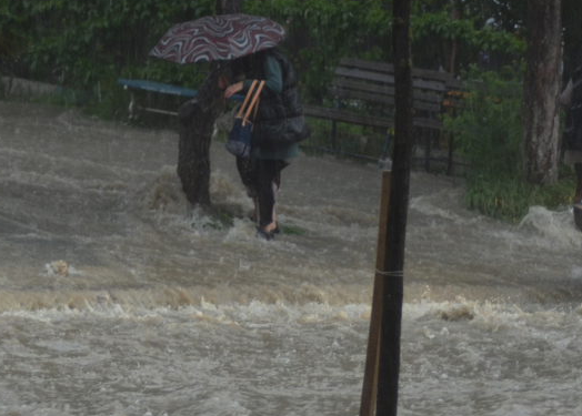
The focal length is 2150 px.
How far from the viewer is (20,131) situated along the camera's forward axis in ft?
95.9

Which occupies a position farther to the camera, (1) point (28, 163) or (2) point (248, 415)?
(1) point (28, 163)

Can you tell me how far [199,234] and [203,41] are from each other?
8.20ft

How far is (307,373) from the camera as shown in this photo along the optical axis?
1208 cm

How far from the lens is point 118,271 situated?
1581 cm

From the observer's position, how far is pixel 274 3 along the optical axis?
102 ft

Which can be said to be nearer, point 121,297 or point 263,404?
point 263,404

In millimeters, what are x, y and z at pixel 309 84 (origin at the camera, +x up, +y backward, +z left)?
(1790, -31206, -266)

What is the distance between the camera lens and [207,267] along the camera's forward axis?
1659 centimetres

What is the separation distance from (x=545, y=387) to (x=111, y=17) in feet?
74.1

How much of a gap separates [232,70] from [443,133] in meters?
11.3

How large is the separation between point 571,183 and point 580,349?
33.1 feet

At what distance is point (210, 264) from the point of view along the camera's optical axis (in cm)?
1683

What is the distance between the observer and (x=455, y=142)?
27.3m

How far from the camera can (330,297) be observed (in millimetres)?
15500

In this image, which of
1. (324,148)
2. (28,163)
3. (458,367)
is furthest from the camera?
(324,148)

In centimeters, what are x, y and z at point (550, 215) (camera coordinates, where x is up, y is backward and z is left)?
(-8, -2130, -257)

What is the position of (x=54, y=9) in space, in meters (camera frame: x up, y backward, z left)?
(3.19, -34.53, 3.79)

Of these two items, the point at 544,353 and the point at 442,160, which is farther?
the point at 442,160

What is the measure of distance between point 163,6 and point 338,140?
409 centimetres

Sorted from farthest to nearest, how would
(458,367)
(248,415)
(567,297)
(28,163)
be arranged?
1. (28,163)
2. (567,297)
3. (458,367)
4. (248,415)

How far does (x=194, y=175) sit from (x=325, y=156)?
9.75 metres

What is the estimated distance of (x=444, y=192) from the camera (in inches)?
960
